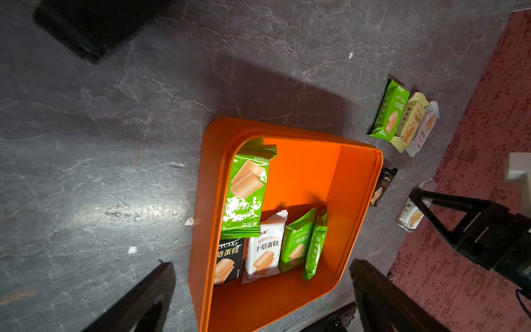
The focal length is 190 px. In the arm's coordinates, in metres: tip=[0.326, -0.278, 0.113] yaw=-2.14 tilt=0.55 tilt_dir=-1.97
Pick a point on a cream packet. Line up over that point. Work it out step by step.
Cream packet: at (262, 257)
Where the gripper would land: (208, 185)
Gap right in the image ≈ 0.048 m
Gap up in the image ≈ -0.094 m
Image right, in the arm's axes = (cos(yaw), sin(yaw)) = (cos(-2.14), sin(-2.14)) = (-0.539, -0.842)
Image up, in the arm's axes = (-sin(yaw), cos(yaw)) = (0.842, -0.539)
Move = gap right × image right + gap up × image up = 0.048 × (-0.539, -0.842) + (-0.094) × (0.842, -0.539) = (-0.105, 0.010) m
Target = tip + move = (0.326, -0.278) + (-0.105, 0.010) = (0.221, -0.268) m
Distance to move = √((-0.105)² + 0.010²) = 0.105 m
Lined up before moving (within 0.02 m)? 0.105 ≥ 0.02, so no
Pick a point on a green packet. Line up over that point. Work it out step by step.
Green packet: at (297, 233)
Where the gripper would land: (208, 185)
Gap right in the image ≈ 0.097 m
Gap up in the image ≈ -0.079 m
Image right, in the arm's axes = (cos(yaw), sin(yaw)) = (cos(-2.14), sin(-2.14)) = (-0.539, -0.842)
Image up, in the arm's axes = (-sin(yaw), cos(yaw)) = (0.842, -0.539)
Move = gap right × image right + gap up × image up = 0.097 × (-0.539, -0.842) + (-0.079) × (0.842, -0.539) = (-0.119, -0.039) m
Target = tip + move = (0.326, -0.278) + (-0.119, -0.039) = (0.207, -0.317) m
Distance to move = √((-0.119)² + (-0.039)²) = 0.125 m
Lined up before moving (within 0.02 m)? 0.125 ≥ 0.02, so no
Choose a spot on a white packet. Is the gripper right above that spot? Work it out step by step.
White packet: at (428, 120)
Where the gripper would land: (208, 185)
Gap right in the image ≈ 0.395 m
Gap up in the image ≈ 0.027 m
Image right, in the arm's axes = (cos(yaw), sin(yaw)) = (cos(-2.14), sin(-2.14)) = (-0.539, -0.842)
Image up, in the arm's axes = (-sin(yaw), cos(yaw)) = (0.842, -0.539)
Move = gap right × image right + gap up × image up = 0.395 × (-0.539, -0.842) + 0.027 × (0.842, -0.539) = (-0.190, -0.347) m
Target = tip + move = (0.326, -0.278) + (-0.190, -0.347) = (0.136, -0.625) m
Distance to move = √((-0.190)² + (-0.347)²) = 0.396 m
Lined up (within 0.02 m)? 0.396 ≥ 0.02, so no
